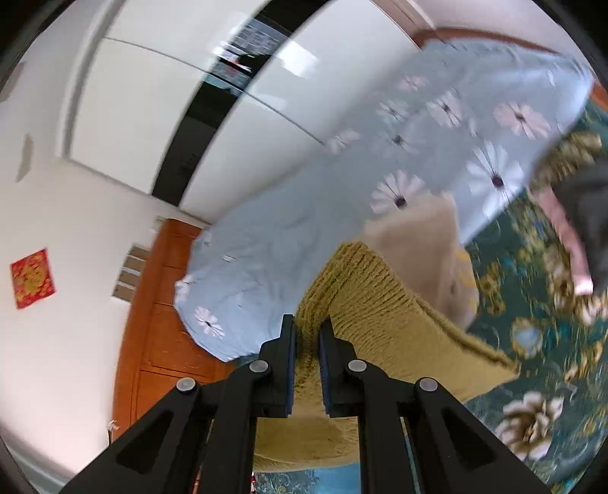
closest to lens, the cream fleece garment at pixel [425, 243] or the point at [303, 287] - the cream fleece garment at pixel [425, 243]
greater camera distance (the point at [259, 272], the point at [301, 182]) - the point at [301, 182]
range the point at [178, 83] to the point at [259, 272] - 50.7 inches
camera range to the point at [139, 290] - 40.9 inches
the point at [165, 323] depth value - 40.5 inches
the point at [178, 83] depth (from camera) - 38.1 inches
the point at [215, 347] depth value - 39.9 inches
